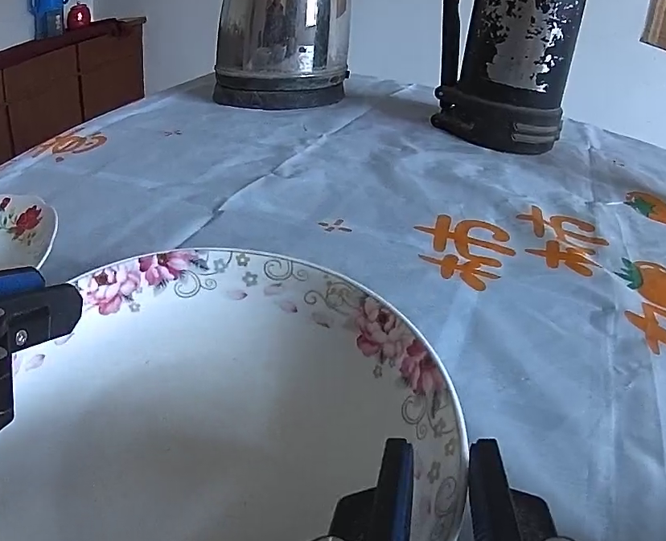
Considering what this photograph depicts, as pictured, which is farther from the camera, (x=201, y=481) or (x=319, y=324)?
(x=319, y=324)

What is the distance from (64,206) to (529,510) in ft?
1.17

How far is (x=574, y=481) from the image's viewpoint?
0.15 m

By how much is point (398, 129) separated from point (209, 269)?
12.78 inches

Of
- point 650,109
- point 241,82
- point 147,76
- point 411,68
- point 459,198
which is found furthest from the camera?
point 147,76

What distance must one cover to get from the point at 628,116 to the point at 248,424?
1.76m

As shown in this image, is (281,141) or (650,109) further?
(650,109)

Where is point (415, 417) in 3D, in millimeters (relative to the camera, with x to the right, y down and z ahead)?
(25, 45, 145)

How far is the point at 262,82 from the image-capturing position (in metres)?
0.51

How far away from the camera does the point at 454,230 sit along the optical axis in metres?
0.31

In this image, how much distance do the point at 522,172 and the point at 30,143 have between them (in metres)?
2.05

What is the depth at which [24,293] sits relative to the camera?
0.470ft

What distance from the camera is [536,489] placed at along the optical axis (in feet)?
0.50

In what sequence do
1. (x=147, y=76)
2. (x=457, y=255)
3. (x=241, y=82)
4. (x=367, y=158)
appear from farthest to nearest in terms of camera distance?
(x=147, y=76)
(x=241, y=82)
(x=367, y=158)
(x=457, y=255)

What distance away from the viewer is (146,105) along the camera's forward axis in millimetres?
541

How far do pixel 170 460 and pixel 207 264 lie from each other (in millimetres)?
80

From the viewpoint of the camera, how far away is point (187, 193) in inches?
13.38

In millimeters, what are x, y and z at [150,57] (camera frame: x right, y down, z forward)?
(-945, -1058, 2185)

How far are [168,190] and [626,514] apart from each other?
33.6 centimetres

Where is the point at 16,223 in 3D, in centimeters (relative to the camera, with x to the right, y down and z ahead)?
(-20.1, -3.4, 26.4)

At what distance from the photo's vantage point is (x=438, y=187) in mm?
357

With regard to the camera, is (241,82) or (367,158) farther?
(241,82)

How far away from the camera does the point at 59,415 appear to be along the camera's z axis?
0.16 meters
